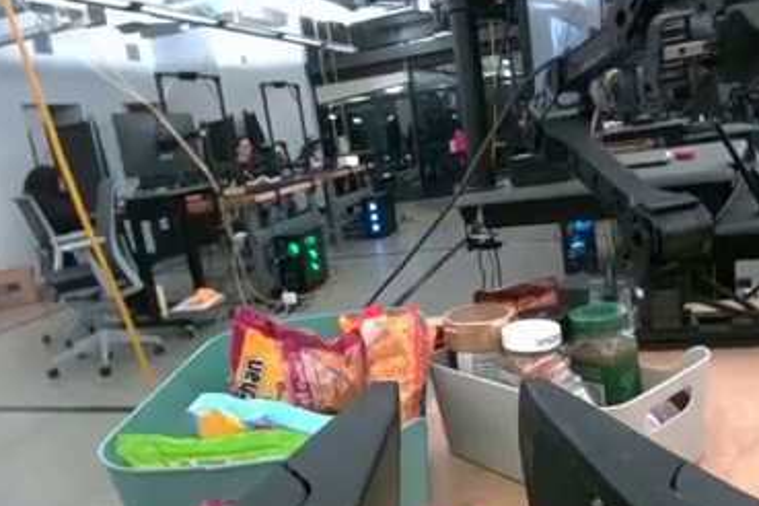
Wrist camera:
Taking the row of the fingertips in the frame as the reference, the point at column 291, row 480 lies below it.
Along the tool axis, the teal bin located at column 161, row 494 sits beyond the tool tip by 7.2 inches.
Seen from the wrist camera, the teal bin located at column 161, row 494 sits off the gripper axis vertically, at 6.3 inches down.
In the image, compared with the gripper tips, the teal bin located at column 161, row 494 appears lower.
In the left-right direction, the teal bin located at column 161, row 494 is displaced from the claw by 5.0 inches to the left.
